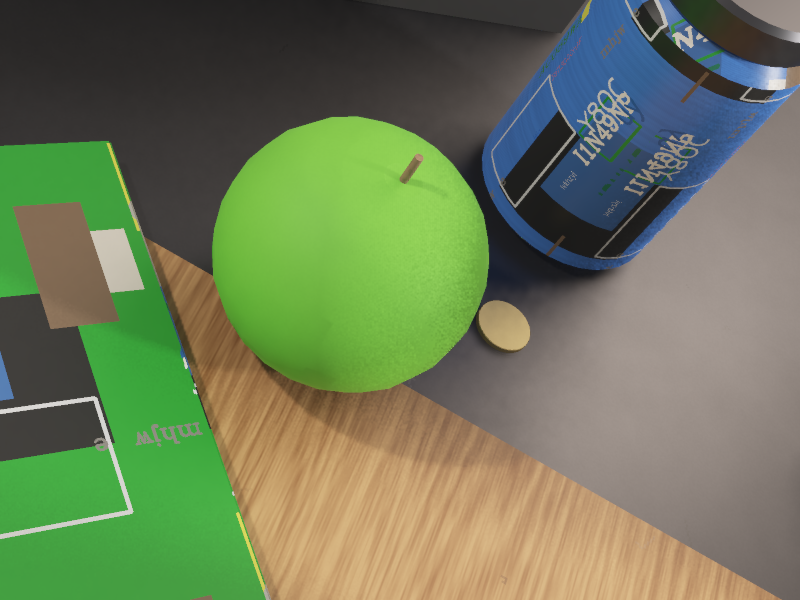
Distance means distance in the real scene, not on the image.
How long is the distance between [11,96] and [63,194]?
0.149 ft

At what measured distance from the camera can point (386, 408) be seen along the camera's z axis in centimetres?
45.0

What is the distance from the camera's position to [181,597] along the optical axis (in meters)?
0.378

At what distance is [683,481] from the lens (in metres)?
0.485

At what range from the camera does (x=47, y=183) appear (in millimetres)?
430

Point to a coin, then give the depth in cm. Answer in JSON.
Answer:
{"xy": [503, 326], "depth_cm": 48.6}

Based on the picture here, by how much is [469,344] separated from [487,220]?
0.054 metres

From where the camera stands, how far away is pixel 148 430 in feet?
1.311

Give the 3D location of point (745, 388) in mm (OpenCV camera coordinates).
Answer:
(121, 31, 521)

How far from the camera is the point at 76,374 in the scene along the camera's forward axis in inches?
15.74

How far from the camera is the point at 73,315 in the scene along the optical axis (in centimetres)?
40.9

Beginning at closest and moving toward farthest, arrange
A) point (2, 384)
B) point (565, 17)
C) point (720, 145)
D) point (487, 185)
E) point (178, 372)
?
1. point (2, 384)
2. point (178, 372)
3. point (720, 145)
4. point (487, 185)
5. point (565, 17)

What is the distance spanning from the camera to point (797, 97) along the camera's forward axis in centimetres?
63.1

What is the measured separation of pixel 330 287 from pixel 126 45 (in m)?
0.144

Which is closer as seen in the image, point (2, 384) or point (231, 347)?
point (2, 384)

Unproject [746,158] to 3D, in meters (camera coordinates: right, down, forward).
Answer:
(0.138, -0.057, 0.593)

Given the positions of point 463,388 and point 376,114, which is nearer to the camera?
point 463,388
